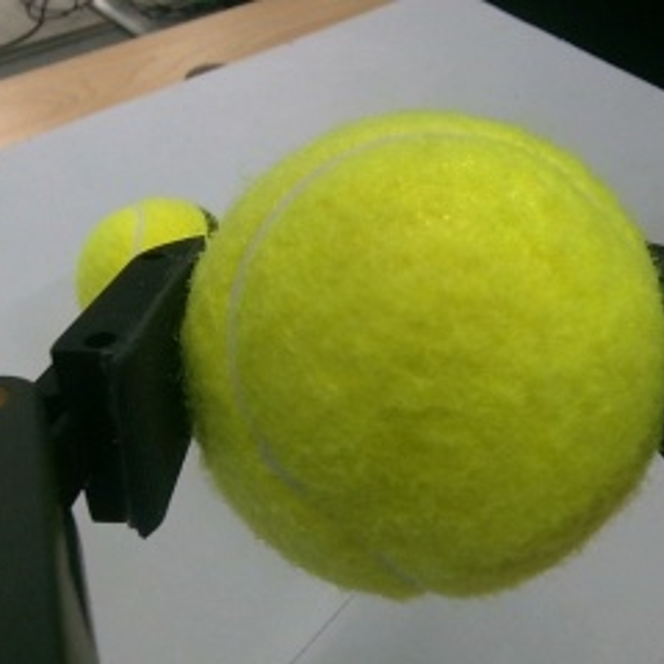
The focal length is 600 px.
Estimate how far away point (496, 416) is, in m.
0.071
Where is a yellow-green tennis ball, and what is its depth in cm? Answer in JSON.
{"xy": [156, 222], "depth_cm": 21.8}
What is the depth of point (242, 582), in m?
0.203
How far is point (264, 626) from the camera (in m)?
0.196
